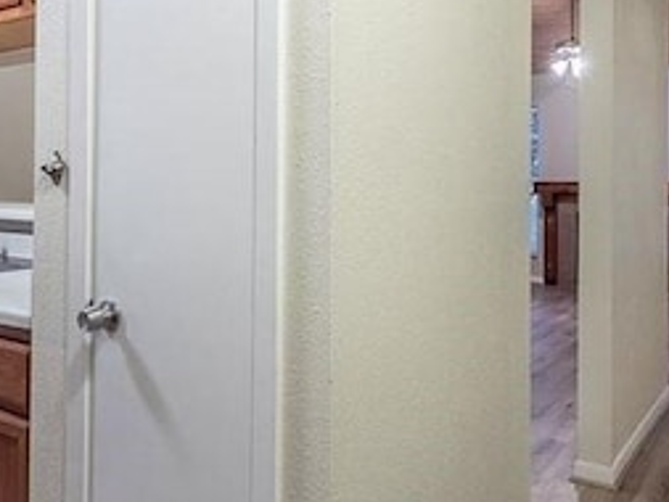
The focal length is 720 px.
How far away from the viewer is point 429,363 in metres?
1.45

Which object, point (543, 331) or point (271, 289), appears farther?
point (543, 331)

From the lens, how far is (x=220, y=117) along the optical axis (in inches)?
49.4

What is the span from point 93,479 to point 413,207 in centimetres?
85

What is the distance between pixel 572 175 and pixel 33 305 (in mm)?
7160

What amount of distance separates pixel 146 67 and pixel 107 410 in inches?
26.8

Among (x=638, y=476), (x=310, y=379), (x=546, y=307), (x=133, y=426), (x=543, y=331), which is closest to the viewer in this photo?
(x=310, y=379)

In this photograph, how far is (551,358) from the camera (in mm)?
4726

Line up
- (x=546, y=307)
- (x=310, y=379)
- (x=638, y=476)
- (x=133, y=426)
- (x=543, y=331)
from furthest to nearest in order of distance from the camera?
(x=546, y=307), (x=543, y=331), (x=638, y=476), (x=133, y=426), (x=310, y=379)

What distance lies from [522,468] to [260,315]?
40.4 inches

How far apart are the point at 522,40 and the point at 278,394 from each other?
1.13 metres

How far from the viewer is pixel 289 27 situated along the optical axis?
45.8 inches

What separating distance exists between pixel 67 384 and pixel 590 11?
2.23 m

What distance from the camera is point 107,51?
143cm

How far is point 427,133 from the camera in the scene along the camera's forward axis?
1.39 metres

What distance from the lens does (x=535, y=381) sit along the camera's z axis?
4156 millimetres

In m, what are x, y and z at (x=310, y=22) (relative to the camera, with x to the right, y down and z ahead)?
(-0.04, -0.37, 1.15)

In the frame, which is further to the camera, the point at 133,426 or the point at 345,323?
the point at 133,426

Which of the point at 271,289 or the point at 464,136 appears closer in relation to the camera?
the point at 271,289

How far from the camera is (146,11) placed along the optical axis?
1.36 m

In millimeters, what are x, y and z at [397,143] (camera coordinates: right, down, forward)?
(117, -198, 1301)

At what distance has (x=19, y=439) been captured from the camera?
173 centimetres

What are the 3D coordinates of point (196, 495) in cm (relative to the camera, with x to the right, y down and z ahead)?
(-24, 43, 135)
